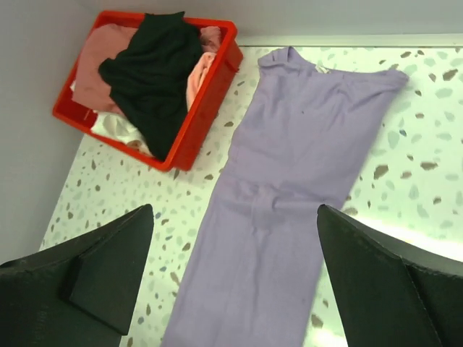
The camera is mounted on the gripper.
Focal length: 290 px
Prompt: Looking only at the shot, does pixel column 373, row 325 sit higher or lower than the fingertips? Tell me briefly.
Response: Pixel column 373, row 325 is lower in the shot.

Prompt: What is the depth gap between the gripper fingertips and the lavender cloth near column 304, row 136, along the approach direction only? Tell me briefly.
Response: 10.4 in or so.

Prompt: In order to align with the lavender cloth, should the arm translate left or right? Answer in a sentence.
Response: That's right.

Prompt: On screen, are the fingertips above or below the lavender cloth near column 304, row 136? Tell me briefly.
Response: The fingertips appear below the lavender cloth near column 304, row 136 in the photo.

